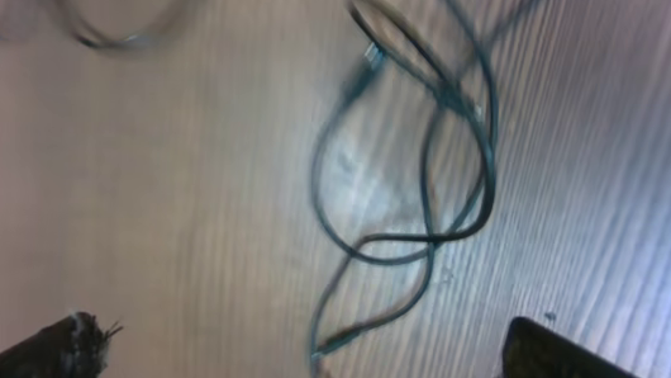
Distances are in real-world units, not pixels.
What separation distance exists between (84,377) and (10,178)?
36.7cm

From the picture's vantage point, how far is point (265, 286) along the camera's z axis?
31.3cm

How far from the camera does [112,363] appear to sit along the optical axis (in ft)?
1.20

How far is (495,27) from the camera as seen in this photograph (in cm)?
24.5

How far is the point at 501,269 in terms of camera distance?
27.0cm

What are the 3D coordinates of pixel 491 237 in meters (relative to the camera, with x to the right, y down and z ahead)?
(0.099, 0.031, 0.268)

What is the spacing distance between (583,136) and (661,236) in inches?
2.83

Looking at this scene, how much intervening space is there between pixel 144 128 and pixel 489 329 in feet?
0.95

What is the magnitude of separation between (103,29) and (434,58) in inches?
9.86

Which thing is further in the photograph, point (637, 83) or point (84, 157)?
point (84, 157)

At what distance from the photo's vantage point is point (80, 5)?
306 millimetres

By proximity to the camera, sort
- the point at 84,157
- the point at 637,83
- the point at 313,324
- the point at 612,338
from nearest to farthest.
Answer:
the point at 637,83, the point at 612,338, the point at 313,324, the point at 84,157

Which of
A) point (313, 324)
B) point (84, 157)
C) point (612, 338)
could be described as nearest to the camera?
point (612, 338)

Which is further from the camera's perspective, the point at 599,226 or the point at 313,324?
the point at 313,324

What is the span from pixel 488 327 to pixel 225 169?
213 mm

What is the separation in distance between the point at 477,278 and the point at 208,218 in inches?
7.81

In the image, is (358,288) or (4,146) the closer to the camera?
(358,288)

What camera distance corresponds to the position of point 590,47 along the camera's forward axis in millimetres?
236

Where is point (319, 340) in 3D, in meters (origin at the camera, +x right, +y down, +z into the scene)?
(-0.012, 0.114, 0.310)

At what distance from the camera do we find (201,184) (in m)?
0.31

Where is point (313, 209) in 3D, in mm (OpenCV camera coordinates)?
(-16, 15, 292)

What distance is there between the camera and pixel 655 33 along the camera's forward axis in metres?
0.23

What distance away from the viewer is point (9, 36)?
0.33m
